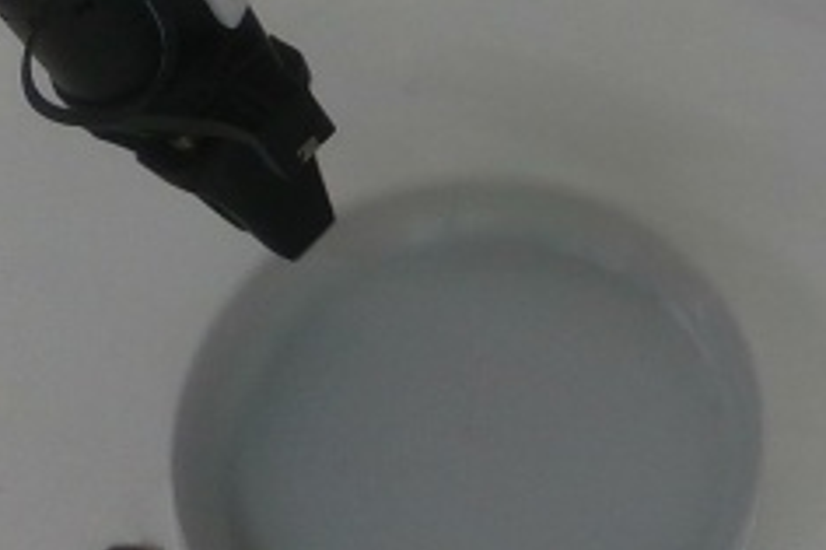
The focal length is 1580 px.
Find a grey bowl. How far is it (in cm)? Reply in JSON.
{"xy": [477, 443], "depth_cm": 51.7}
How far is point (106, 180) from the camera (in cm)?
60.3
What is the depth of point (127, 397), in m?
0.54
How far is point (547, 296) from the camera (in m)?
0.55
